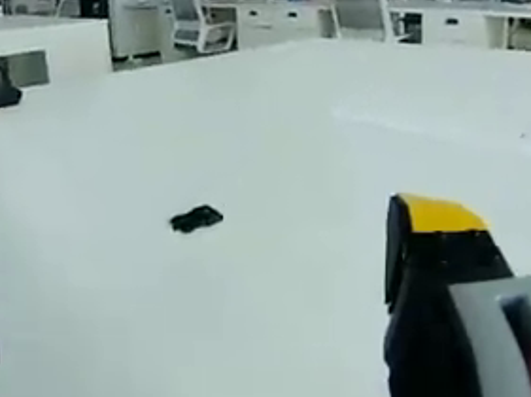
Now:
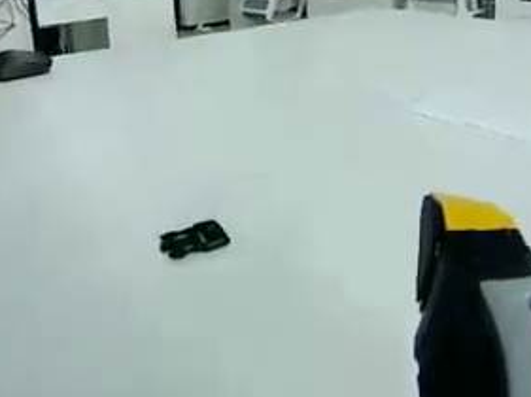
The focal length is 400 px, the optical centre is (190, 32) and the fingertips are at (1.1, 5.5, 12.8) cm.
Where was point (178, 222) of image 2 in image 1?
[179, 210]
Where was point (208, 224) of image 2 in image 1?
[203, 208]
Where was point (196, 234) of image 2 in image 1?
[197, 215]
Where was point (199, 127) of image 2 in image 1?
[172, 145]
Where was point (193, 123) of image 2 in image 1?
[166, 143]
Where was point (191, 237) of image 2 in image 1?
[194, 217]
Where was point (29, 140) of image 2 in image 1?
[10, 165]
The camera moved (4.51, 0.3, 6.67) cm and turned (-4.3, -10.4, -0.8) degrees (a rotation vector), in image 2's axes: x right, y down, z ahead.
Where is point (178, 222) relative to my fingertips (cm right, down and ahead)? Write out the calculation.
Same point in image 1: (179, 210)
Lens distortion: large, but it mostly cancels out here
Without the rotation = (179, 210) rotated by (4.3, 10.4, 0.8) degrees = (249, 177)
Shift in x = 249 - 178 = 71 px
Pixels from centre = 249 - 190 = 59 px
Depth = (focal length · move right - pixels from centre · move ahead) / shift = (400 · 4.51 - 59 · 6.67) / 71 = (1804 - 393.53) / 71 = 1410.47 / 71 = 19.9 cm
Right of the camera ≈ -0.7 cm
Down from the camera ≈ 10.3 cm
From the fingertips = (right, down, depth) - fingertips = (-0.7, 10.3, 19.9) - (1.1, 5.5, 12.8) = (-1.8, 4.8, 7.1) cm
If I closed now, would that point be between the fingertips? no
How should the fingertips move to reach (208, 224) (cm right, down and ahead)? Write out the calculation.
Same point in image 1: (203, 208)
Lens distortion: large, but it mostly cancels out here
Without the rotation = (203, 208) rotated by (4.3, 10.4, 0.8) degrees = (273, 177)
Shift in x = 273 - 208 = 65 px
Pixels from centre = 273 - 190 = 83 px
Depth = (focal length · move right - pixels from centre · move ahead) / shift = (400 · 4.51 - 83 · 6.67) / 65 = (1804 - 553.61) / 65 = 1250.39 / 65 = 19.2 cm
Right of the camera ≈ 0.9 cm
Down from the camera ≈ 10.0 cm
From the fingertips = (right, down, depth) - fingertips = (0.9, 10.0, 19.2) - (1.1, 5.5, 12.8) = (-0.2, 4.5, 6.4) cm
If I closed now, would that point be between the fingertips? no
